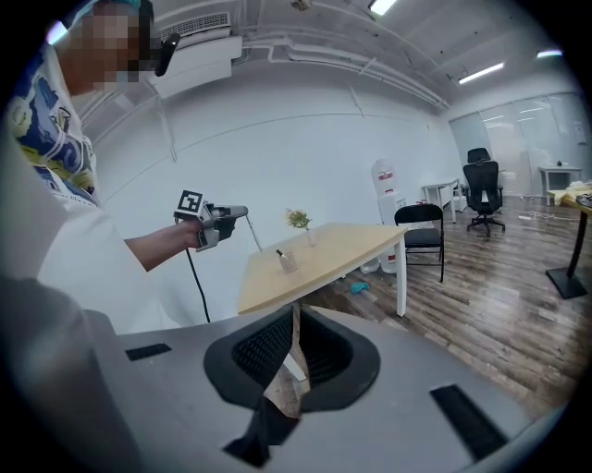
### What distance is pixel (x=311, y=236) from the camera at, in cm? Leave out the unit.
97.3

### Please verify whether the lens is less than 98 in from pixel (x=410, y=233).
yes

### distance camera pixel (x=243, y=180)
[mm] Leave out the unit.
1320

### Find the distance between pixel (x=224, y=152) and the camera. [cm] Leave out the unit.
122.9

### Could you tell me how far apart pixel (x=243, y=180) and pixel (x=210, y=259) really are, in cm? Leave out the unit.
88.7

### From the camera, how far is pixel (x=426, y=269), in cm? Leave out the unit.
118.0

